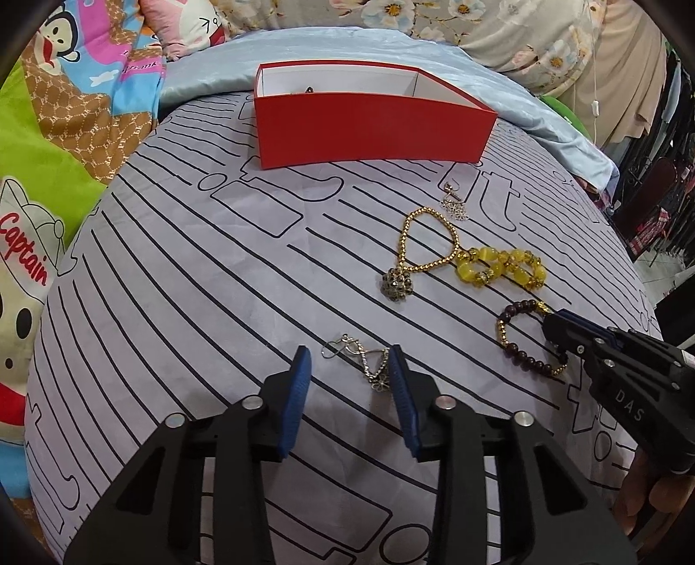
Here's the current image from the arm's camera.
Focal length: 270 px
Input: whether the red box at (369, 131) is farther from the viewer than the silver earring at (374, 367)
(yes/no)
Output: yes
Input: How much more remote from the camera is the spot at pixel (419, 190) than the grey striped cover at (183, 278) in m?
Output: 0.064 m
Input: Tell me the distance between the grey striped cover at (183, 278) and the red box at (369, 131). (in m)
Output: 0.179 m
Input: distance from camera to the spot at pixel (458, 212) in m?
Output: 0.198 m
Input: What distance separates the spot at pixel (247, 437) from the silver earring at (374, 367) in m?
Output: 0.078 m
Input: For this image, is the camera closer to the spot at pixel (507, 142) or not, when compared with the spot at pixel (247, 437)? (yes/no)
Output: no
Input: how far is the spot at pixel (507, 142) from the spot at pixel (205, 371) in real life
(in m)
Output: 0.449 m
